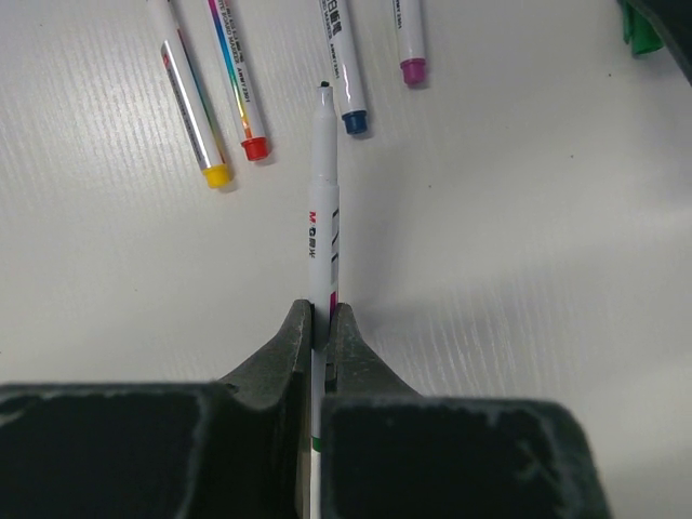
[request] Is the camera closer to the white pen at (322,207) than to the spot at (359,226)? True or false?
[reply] true
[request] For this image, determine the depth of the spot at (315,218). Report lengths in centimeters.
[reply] It's roughly 13.3cm from the lens.
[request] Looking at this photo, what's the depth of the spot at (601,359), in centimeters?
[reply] Looks like 19.5cm.
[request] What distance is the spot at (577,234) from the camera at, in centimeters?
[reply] I'd say 18.7cm.
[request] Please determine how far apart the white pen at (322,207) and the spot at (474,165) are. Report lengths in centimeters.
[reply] About 8.4cm, straight-line.
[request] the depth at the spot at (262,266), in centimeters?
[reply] Estimated at 18.6cm.
